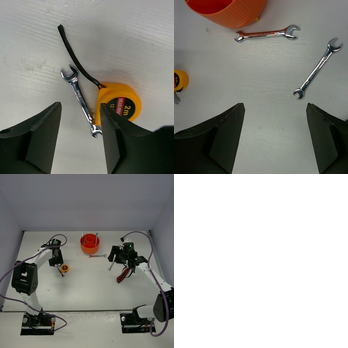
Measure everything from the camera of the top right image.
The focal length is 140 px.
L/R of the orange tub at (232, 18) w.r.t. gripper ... Left
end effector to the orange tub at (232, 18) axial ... 17.9 centimetres
